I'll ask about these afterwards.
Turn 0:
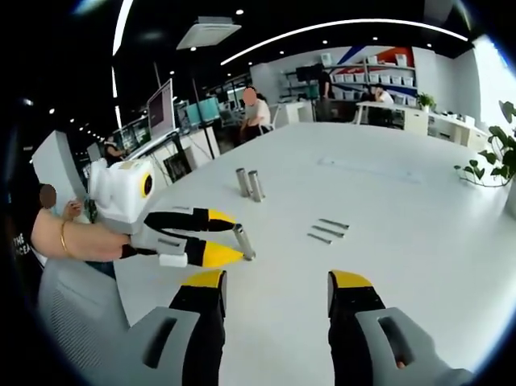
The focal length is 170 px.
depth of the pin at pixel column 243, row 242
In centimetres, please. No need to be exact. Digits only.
22
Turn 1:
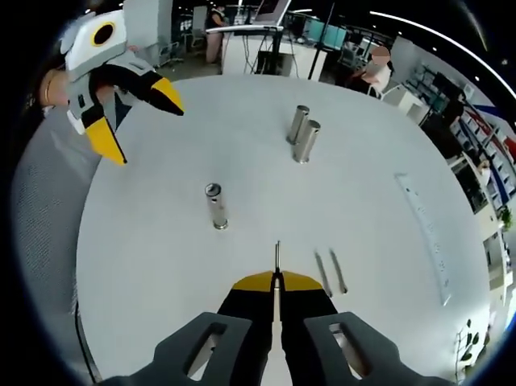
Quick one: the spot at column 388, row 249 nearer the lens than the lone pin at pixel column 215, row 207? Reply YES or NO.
NO
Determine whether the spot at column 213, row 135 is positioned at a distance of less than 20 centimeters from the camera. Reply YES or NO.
NO
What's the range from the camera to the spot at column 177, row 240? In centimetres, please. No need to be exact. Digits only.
16
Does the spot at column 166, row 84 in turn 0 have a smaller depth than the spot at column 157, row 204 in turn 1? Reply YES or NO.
NO
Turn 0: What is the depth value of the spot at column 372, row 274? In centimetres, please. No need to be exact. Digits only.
17
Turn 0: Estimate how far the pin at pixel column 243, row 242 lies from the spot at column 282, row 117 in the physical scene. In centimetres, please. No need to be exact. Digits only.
360
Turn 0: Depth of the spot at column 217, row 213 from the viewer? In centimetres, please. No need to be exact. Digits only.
23
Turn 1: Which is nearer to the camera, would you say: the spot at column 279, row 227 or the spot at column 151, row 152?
spot at column 279, row 227
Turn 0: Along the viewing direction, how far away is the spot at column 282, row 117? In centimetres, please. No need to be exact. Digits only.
335
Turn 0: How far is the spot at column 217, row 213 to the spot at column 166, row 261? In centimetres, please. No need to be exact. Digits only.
10
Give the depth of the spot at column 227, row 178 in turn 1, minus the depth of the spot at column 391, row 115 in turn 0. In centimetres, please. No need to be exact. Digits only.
-244
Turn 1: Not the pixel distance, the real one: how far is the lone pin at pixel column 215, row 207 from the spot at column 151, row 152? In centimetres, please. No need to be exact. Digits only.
18
